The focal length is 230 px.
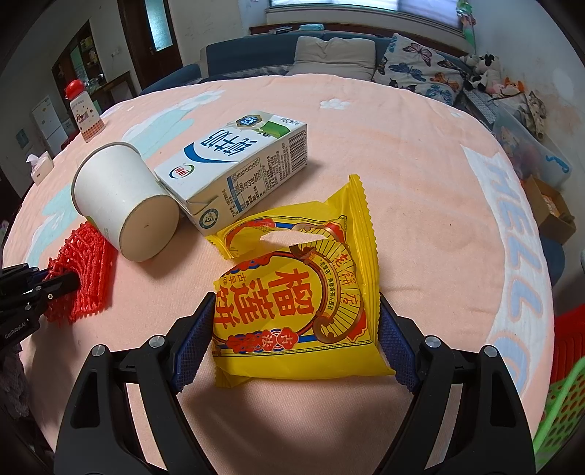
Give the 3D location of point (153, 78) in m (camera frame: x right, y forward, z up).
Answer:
(-1.749, 1.840, 1.945)

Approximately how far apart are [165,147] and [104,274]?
0.631 feet

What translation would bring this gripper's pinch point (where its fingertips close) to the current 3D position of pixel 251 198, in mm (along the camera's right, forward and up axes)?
(-32, 28, 63)

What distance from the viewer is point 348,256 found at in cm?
9.3

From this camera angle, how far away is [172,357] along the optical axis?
0.063m

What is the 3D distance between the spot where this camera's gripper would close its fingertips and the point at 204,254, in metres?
0.069

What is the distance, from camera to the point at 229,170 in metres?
0.129

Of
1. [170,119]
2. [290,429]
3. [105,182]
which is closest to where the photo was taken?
[290,429]

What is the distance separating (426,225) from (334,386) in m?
0.125

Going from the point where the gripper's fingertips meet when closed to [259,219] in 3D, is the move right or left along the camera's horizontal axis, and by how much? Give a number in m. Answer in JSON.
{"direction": "left", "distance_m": 0.018}

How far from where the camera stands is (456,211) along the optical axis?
0.153 m

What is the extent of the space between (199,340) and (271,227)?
6.2 centimetres

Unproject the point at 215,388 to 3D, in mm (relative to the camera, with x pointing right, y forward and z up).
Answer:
(-42, 95, -82)

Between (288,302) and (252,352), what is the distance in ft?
0.096

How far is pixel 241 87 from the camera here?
0.359m

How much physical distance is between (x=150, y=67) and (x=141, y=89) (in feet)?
1.182

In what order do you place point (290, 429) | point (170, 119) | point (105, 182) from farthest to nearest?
point (170, 119) → point (105, 182) → point (290, 429)

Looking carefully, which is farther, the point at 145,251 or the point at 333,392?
the point at 145,251

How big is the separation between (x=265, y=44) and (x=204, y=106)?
64.08 inches

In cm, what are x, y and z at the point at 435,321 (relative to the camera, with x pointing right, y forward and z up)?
(8.3, 10.7, -5.1)

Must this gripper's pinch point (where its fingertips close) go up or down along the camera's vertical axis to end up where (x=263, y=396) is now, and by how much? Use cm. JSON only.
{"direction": "down", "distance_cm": 4.6}

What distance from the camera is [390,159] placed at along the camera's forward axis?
19.3cm

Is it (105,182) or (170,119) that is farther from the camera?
(170,119)

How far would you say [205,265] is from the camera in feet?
0.459

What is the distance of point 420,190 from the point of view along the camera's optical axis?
168mm

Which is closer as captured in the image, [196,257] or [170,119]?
[196,257]

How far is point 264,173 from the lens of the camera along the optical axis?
0.504 feet
